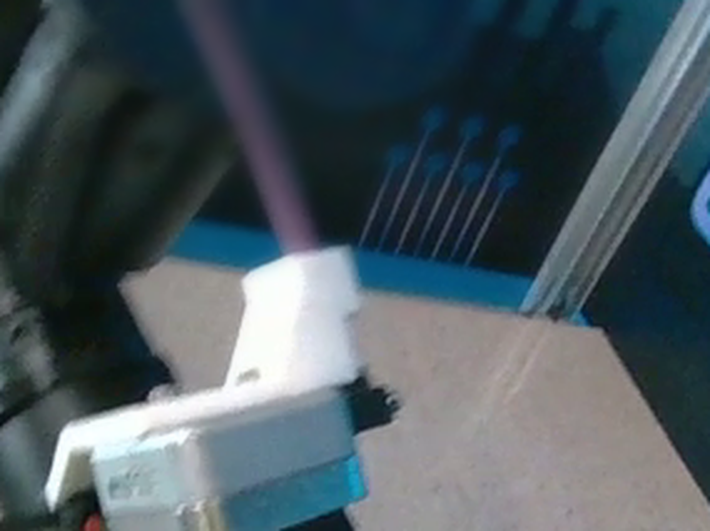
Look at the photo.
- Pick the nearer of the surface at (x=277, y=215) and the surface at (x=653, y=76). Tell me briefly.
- Closer: the surface at (x=277, y=215)
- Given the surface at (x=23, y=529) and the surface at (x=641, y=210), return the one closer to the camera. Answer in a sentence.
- The surface at (x=23, y=529) is closest.
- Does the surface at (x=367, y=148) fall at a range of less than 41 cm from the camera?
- No.
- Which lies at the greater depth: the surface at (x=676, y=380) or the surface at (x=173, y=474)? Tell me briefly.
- The surface at (x=676, y=380), I'd say.
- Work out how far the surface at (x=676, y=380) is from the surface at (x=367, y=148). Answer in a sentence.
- They're about 32.4 cm apart.
